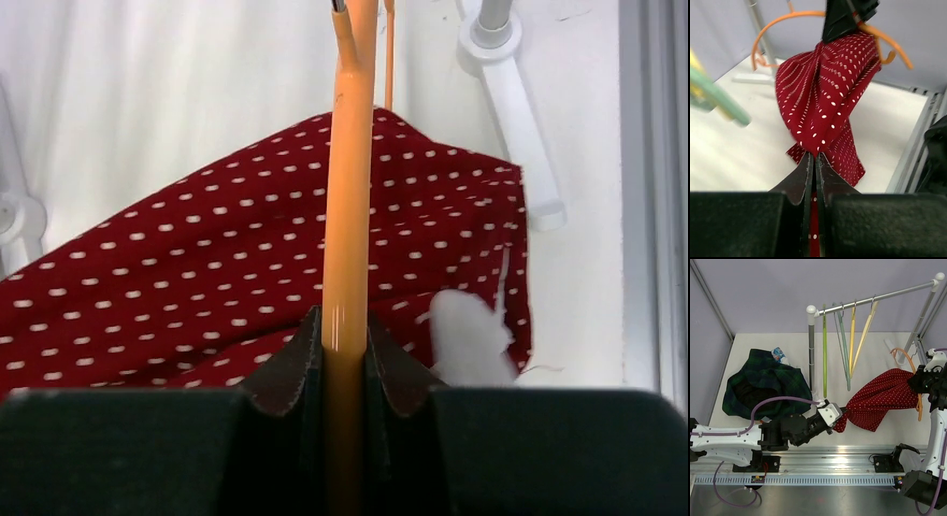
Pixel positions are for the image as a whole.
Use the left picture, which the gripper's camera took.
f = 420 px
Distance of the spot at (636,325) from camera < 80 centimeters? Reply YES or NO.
YES
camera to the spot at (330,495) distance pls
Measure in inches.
roughly 3.9 inches
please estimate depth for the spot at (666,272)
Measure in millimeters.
roughly 377 millimeters
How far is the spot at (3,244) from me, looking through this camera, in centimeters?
roughly 42.8 centimeters
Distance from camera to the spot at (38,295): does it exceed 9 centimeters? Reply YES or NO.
YES
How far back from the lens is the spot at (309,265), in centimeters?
roughly 18.2 centimeters
